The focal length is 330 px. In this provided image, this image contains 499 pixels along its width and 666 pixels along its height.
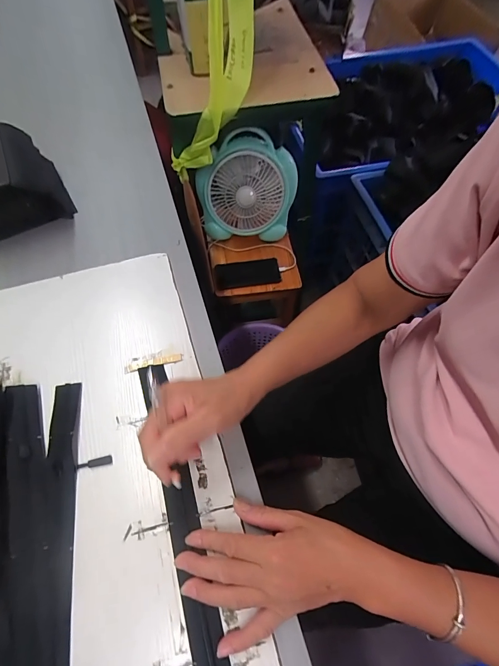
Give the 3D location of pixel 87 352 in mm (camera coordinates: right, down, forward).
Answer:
(-206, 32, 406)

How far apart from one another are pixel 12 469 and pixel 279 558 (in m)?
0.277

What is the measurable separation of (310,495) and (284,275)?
2.207 ft

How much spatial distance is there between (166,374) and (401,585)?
0.312 meters

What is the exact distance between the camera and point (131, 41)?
2130 millimetres

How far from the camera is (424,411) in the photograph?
0.356m

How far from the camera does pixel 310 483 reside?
0.989m

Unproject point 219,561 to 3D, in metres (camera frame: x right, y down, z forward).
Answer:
(-0.028, 0.207, 0.261)

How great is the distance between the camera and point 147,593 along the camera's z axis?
0.861 feet

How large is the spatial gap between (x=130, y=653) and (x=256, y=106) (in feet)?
2.744

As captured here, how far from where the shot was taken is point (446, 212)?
0.284m

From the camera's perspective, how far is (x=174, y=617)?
253mm

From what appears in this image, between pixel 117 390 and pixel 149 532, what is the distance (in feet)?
0.534

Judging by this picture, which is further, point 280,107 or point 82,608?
point 280,107

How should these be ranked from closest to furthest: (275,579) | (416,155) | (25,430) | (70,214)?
(275,579) < (25,430) < (70,214) < (416,155)

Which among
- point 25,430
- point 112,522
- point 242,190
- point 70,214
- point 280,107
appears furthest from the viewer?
point 242,190

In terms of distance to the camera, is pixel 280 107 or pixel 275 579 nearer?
pixel 275 579

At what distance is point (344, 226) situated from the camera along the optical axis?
3.558 ft

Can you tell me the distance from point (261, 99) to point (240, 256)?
32.3 cm

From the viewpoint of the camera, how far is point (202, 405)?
27.4 cm

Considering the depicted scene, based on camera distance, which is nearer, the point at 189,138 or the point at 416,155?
the point at 189,138

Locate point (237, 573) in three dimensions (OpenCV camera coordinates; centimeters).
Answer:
(-1.1, 21.0, 25.0)

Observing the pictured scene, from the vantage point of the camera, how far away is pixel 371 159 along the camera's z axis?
47.13 inches
